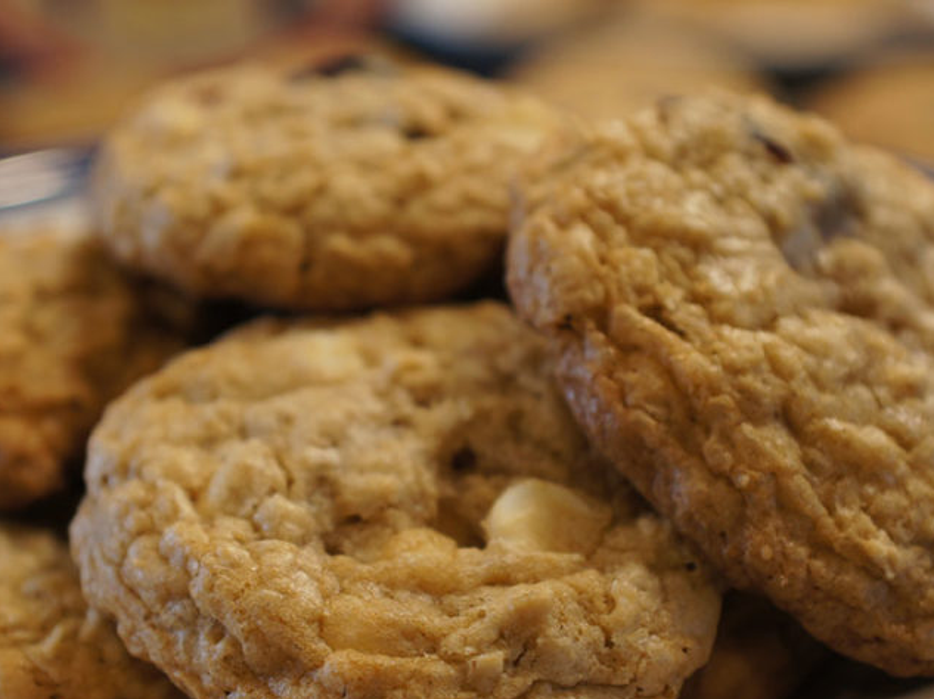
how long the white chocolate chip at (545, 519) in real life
Probably 0.5 inches.
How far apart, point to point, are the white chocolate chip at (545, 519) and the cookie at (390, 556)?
0.7 inches or so.
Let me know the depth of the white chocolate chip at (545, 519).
It's about 8.2 inches away.
